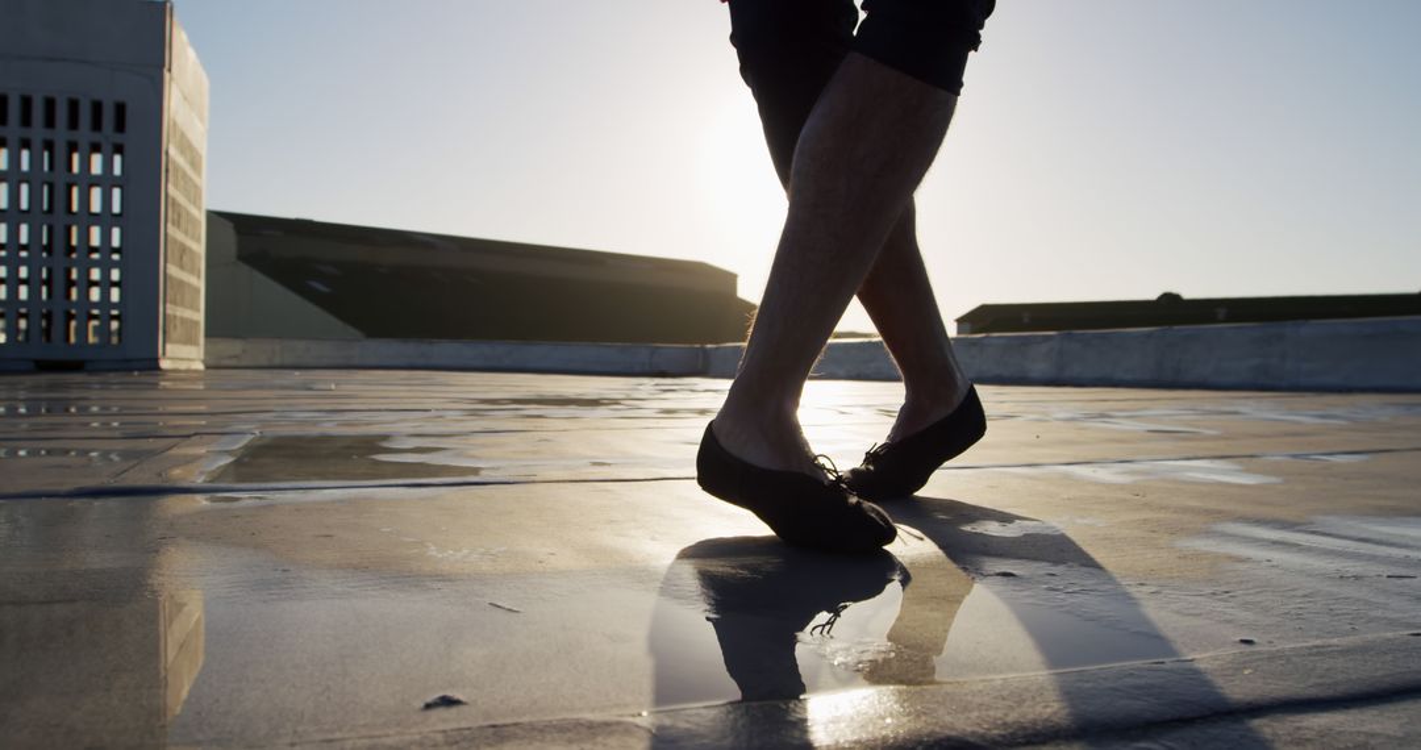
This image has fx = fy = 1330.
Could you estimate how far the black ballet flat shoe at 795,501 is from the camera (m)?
1.34
